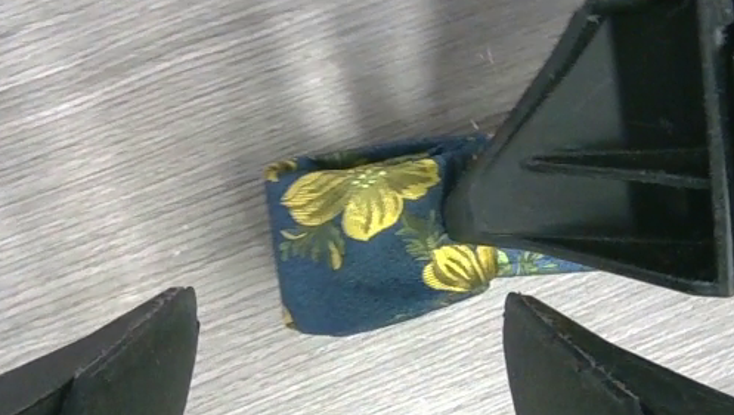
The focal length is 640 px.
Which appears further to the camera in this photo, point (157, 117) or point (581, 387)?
point (157, 117)

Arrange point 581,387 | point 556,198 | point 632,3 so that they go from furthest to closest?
point 556,198 > point 632,3 > point 581,387

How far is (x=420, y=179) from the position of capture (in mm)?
174

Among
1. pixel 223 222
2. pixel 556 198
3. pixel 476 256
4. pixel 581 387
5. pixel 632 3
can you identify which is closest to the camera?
pixel 581 387

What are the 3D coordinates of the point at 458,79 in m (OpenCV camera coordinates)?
(0.030, -0.042, 0.212)

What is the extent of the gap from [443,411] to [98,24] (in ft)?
0.583

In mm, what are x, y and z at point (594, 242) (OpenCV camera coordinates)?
(54, 9, 152)

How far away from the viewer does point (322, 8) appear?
200 mm

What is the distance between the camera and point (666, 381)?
0.297 ft

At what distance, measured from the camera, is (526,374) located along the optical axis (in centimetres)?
12.9

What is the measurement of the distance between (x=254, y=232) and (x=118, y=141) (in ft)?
0.168

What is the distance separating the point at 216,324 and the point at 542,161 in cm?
12.4

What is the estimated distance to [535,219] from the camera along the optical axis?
0.531ft

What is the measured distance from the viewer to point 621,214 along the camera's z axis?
5.79 inches

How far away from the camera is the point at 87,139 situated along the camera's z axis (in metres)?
0.197

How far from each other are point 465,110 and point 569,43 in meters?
0.081

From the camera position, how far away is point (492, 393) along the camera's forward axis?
240mm

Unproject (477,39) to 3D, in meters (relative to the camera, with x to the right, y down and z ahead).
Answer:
(0.036, -0.055, 0.210)

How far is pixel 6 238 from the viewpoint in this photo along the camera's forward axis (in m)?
0.199

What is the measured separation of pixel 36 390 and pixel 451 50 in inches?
6.41

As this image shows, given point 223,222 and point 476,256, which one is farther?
point 223,222

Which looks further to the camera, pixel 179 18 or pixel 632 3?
pixel 179 18

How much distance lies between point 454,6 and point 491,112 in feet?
0.120
